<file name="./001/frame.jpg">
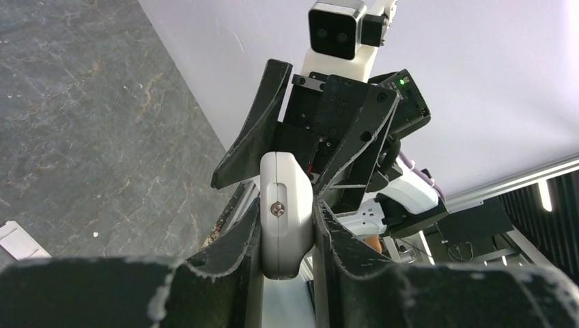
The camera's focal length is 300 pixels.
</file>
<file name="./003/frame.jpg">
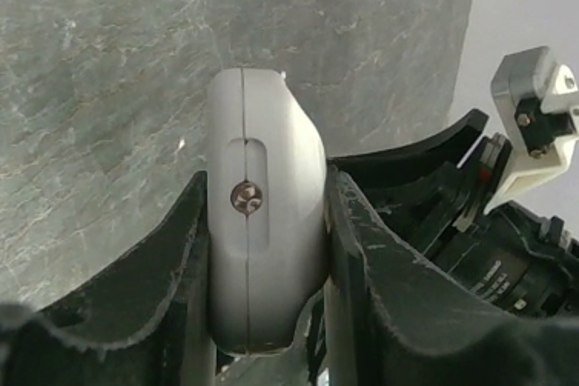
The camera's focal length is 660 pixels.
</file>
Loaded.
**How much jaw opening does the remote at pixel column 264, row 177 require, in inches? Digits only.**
0.8

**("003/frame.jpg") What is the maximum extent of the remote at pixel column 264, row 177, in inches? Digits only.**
1.9

